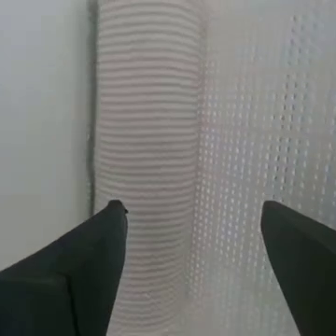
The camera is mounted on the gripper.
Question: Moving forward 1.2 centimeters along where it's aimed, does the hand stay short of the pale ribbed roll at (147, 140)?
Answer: Yep.

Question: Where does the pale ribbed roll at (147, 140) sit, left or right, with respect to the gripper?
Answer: Left.

